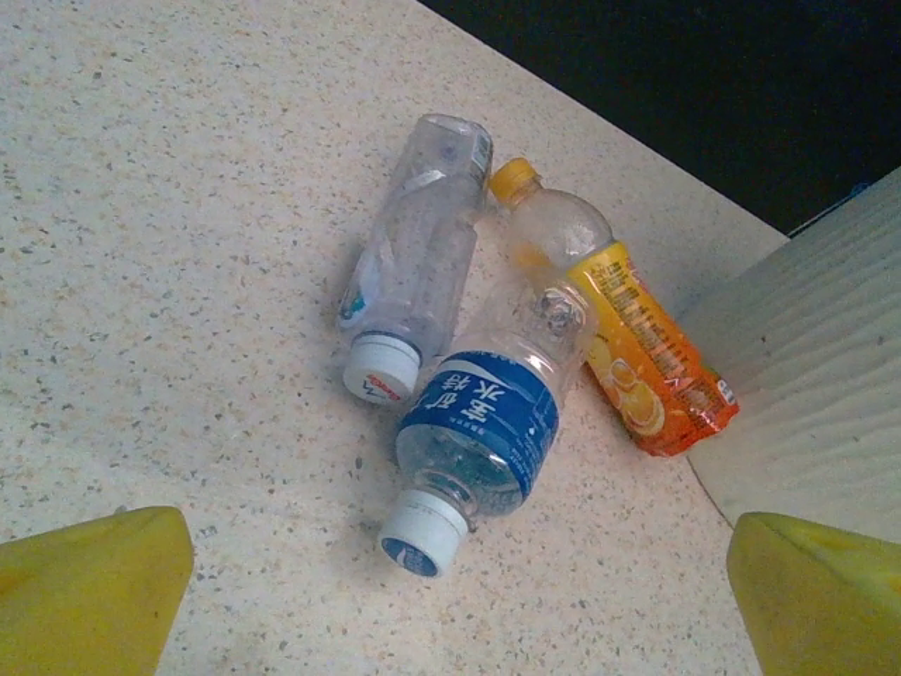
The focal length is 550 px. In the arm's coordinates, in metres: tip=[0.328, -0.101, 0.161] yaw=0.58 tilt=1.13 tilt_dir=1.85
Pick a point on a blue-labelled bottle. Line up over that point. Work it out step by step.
Blue-labelled bottle: pixel (476, 423)
Where the gripper would land: (246, 616)
Gap right in the picture ≈ 0.061 m
Gap up in the picture ≈ 0.069 m
Picture right, in the arm's axes = (cos(yaw), sin(yaw)) = (cos(0.58), sin(0.58)) = (0.836, 0.548)
Picture up, in the arm's axes = (-sin(yaw), cos(yaw)) = (-0.548, 0.836)
Move = gap right × picture right + gap up × picture up = 0.061 × (0.836, 0.548) + 0.069 × (-0.548, 0.836) = (0.013, 0.091) m
Goal = tip + move = (0.328, -0.101) + (0.013, 0.091) = (0.341, -0.010) m
Distance to move = √(0.013² + 0.091²) = 0.092 m
Lined up already (within 0.02 m)? 0.092 ≥ 0.02, so no
